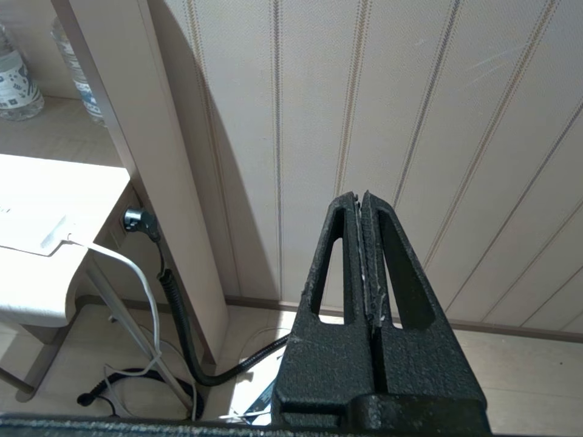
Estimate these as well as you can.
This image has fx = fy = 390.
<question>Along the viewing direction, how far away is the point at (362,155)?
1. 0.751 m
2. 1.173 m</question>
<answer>1</answer>
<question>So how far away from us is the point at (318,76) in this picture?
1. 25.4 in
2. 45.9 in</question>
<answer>1</answer>
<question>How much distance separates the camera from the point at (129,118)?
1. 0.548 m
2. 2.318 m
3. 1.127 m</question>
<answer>1</answer>
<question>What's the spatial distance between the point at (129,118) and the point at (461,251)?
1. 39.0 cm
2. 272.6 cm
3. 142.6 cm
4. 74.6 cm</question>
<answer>4</answer>
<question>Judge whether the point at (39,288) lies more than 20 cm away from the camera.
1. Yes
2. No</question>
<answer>1</answer>
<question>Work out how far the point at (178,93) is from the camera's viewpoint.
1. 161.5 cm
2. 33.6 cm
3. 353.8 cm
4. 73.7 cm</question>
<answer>4</answer>
